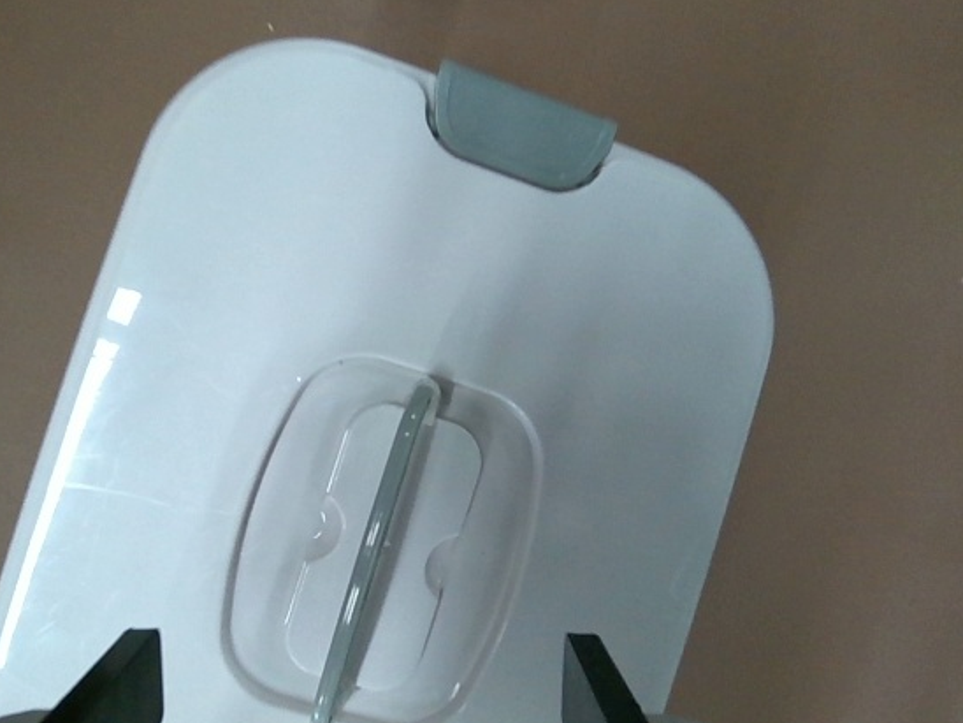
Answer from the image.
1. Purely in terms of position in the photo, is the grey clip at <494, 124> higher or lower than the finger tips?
Higher.
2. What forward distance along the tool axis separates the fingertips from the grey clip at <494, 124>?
3.7 in.
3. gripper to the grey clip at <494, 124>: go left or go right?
Right.
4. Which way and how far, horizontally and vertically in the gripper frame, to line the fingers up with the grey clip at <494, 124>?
Right by 1.6 in, up by 5.9 in.
